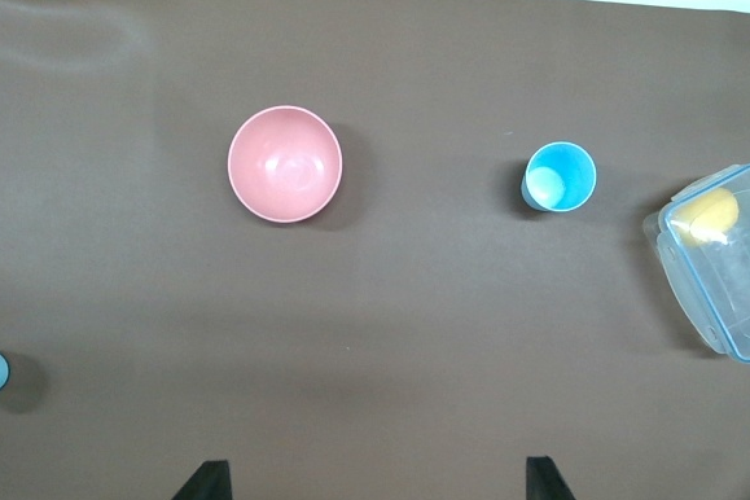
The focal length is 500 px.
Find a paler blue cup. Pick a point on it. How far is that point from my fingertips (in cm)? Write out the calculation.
Where the fingertips would meet: at (380, 464), depth ≈ 16.4 cm
Paler blue cup: at (561, 175), depth ≈ 60.9 cm
Forward = object depth - fingertip depth = 60.9 - 16.4 = 44.5 cm
Right of the fingertips ≈ 19.1 cm
Down from the fingertips ≈ -18.9 cm
Total distance = √(forward² + right² + down²) = √(44.5² + 19.1² + (-18.9)²) = 52.0 cm
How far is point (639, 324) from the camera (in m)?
0.62
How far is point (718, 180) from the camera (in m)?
0.55
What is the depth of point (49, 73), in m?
0.63
